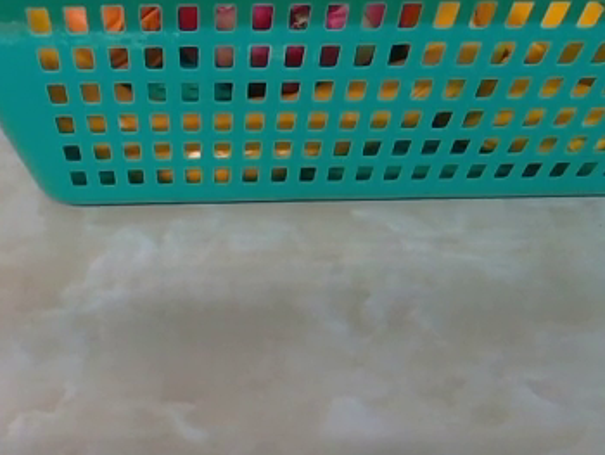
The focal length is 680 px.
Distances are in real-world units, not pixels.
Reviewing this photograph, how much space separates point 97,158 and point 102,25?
2.41 inches

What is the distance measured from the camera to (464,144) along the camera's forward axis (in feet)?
0.87

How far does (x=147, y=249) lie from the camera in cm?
25.0

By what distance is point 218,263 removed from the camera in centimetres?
24.8

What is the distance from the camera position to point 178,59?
0.674ft

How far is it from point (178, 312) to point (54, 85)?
0.275 ft

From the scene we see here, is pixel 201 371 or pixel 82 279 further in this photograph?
pixel 82 279

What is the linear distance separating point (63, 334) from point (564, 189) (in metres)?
0.20

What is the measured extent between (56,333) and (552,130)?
0.608ft

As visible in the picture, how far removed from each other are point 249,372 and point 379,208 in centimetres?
9.7

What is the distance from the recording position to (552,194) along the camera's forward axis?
0.29 meters

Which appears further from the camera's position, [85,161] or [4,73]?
[85,161]

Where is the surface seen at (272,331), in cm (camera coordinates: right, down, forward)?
(-1.0, 3.5, 22.6)

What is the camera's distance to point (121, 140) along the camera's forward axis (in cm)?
23.4

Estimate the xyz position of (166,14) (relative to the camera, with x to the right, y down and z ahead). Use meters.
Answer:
(-0.037, -0.058, 0.189)

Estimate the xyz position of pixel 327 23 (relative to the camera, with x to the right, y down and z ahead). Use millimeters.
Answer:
(6, -58, 204)

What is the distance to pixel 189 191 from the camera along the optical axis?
0.858ft

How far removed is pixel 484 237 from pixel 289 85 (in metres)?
0.10

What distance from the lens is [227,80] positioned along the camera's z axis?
8.48 inches

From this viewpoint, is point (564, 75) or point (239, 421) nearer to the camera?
point (239, 421)

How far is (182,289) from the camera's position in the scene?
0.775 ft
